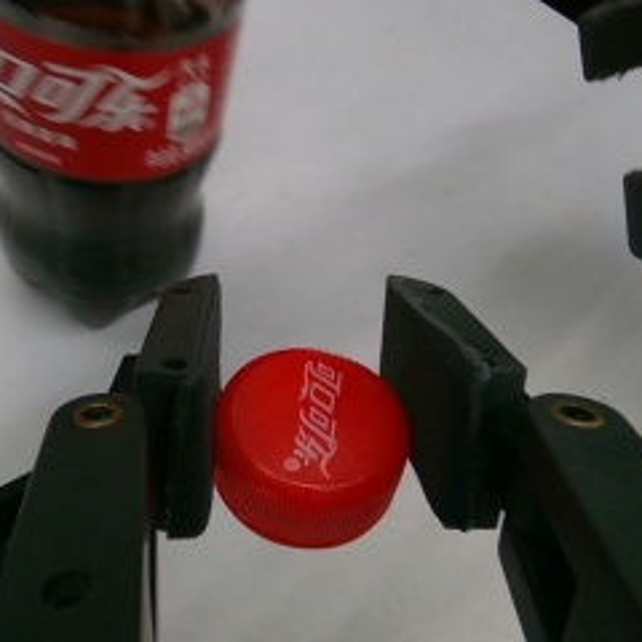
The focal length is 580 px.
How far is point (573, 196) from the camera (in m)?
0.29
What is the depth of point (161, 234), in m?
0.17
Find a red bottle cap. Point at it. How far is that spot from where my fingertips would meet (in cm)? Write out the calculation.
Where the fingertips would meet: at (312, 359), depth ~ 11.4 cm
Red bottle cap: at (311, 445), depth ~ 8.6 cm
Forward = object depth - fingertip depth = 8.6 - 11.4 = -2.8 cm
Right of the fingertips ~ -0.2 cm
Down from the fingertips ~ 1.1 cm
Distance = sqrt(forward**2 + right**2 + down**2) = sqrt((-2.8)**2 + (-0.2)**2 + 1.1**2) = 3.0 cm
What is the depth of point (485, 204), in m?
0.27
